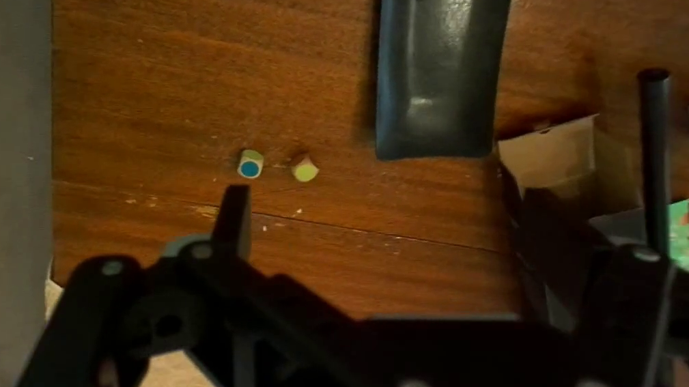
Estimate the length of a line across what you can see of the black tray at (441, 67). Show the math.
True size ~ 10.3 cm
Opposite edges: (378, 28), (504, 34)
Apparent size = sqrt((504 - 378)**2 + (34 - 28)**2) = 126 px
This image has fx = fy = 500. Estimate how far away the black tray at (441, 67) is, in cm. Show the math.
Depth = focal length * true size / apparent size = 500 * 10.3 / 126 = 40.9 cm
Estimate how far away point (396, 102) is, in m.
0.417
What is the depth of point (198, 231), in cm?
50.0
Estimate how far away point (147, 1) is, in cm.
39.3
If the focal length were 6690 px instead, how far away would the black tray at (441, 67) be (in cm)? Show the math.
Depth = focal length * true size / apparent size = 6690 * 10.3 / 126 = 546.9 cm
